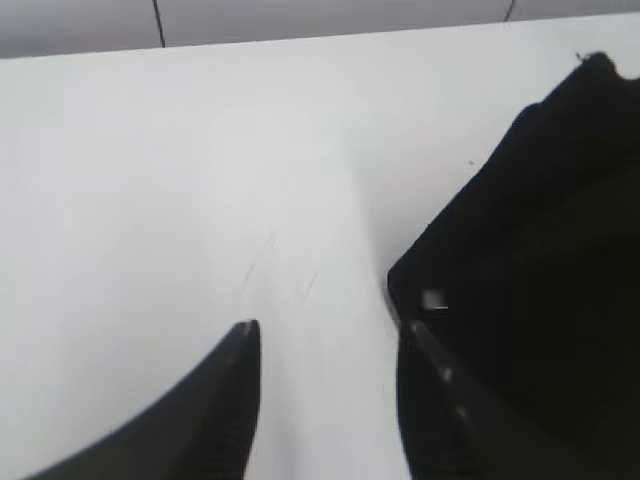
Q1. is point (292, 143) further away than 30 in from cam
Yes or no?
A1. No

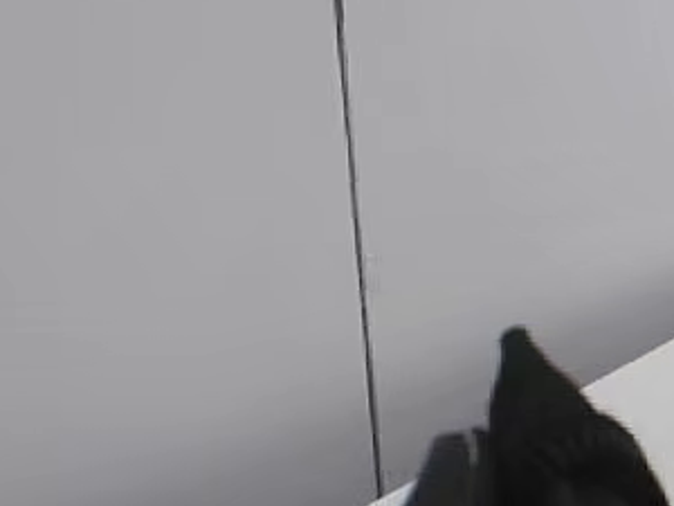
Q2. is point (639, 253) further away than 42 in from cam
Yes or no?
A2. No

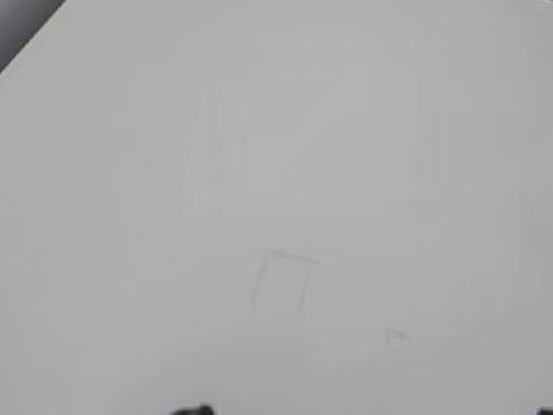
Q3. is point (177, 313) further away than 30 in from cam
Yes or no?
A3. No

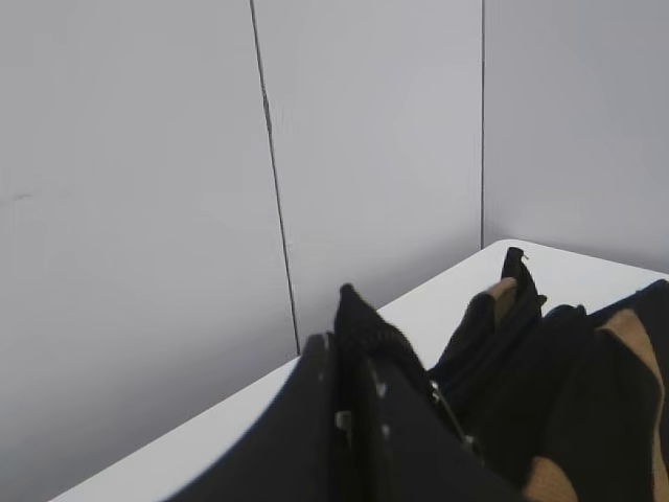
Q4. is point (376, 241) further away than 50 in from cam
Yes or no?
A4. No

